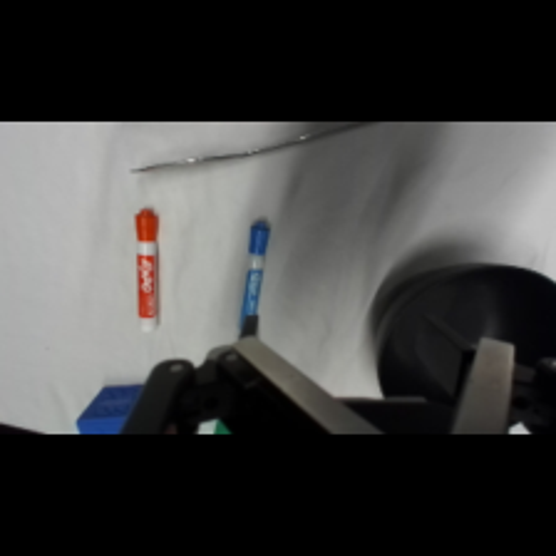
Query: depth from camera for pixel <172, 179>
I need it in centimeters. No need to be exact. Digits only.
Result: 28
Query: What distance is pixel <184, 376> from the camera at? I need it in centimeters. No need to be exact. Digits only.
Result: 10
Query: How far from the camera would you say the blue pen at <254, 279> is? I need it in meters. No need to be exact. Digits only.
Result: 0.30
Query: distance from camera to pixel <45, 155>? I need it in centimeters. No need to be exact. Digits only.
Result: 27
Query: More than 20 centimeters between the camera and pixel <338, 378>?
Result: yes
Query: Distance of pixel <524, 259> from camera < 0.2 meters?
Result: no
